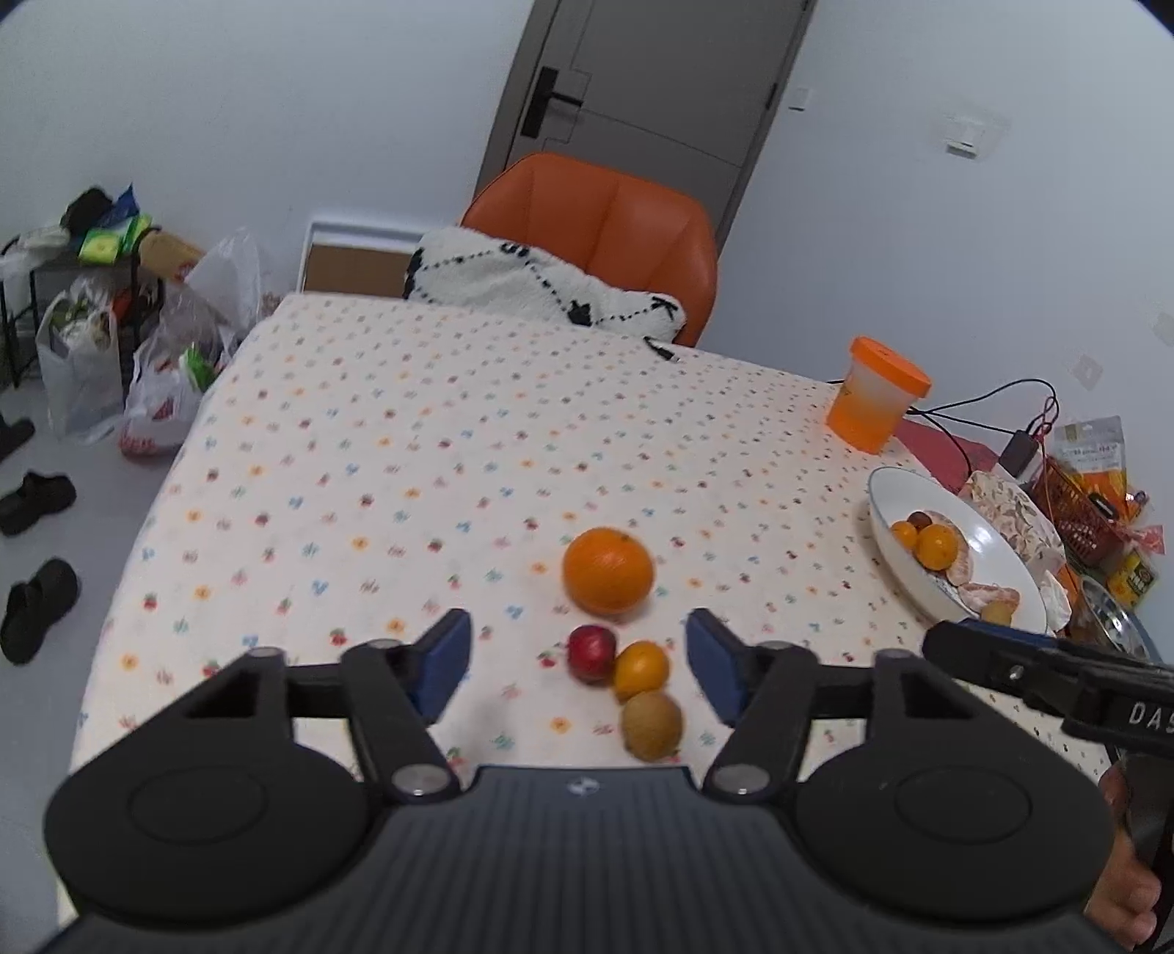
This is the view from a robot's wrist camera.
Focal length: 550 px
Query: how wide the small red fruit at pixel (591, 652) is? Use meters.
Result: 0.020 m
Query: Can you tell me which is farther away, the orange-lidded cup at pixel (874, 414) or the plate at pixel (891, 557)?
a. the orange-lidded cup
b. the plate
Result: a
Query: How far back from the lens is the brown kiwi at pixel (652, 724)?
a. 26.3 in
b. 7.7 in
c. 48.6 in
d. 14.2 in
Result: b
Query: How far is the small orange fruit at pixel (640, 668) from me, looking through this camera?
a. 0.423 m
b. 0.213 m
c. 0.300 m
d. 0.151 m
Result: b
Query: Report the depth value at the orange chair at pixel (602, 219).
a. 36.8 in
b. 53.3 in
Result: a
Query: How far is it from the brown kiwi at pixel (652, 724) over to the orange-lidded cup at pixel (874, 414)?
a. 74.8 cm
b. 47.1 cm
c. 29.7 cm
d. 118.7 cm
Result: b
